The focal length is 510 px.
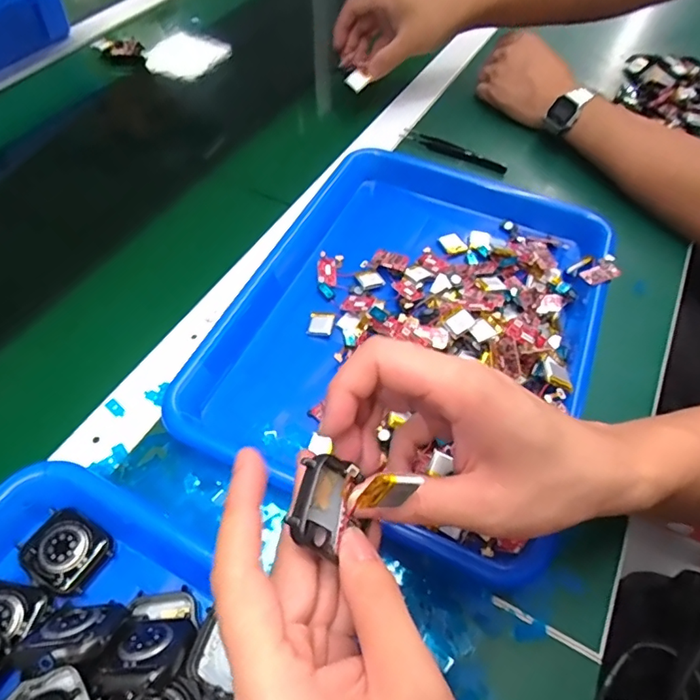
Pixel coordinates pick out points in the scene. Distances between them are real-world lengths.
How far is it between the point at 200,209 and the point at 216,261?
13.8 centimetres

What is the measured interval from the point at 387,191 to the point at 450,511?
358 mm

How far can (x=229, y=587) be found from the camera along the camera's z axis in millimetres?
165

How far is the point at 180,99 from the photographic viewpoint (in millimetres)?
1213

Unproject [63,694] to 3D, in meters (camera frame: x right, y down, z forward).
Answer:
(-0.127, 0.153, 0.228)

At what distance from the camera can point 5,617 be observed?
262 mm

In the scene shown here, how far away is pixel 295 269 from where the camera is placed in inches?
16.30

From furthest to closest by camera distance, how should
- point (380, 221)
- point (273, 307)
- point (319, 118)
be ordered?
point (319, 118) > point (380, 221) > point (273, 307)

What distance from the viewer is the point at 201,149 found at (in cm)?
124.9

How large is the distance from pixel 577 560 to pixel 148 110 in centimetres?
123.9

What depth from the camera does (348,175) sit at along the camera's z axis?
1.538 feet

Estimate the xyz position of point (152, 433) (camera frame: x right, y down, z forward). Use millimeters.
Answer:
(-132, 56, 343)

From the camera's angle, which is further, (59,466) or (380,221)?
(380,221)

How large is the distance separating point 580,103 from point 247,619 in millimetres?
554

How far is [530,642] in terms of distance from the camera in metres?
0.281

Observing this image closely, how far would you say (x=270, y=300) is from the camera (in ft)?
1.284

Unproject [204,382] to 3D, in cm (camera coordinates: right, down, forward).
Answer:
(-9.7, 2.1, 34.0)

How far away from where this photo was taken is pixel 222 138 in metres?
1.277

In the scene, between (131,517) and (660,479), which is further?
(131,517)

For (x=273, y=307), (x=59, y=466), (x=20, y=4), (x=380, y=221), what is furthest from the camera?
(x=20, y=4)

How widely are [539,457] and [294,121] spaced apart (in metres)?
1.304

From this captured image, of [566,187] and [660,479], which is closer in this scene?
[660,479]

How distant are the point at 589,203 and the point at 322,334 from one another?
0.332 m
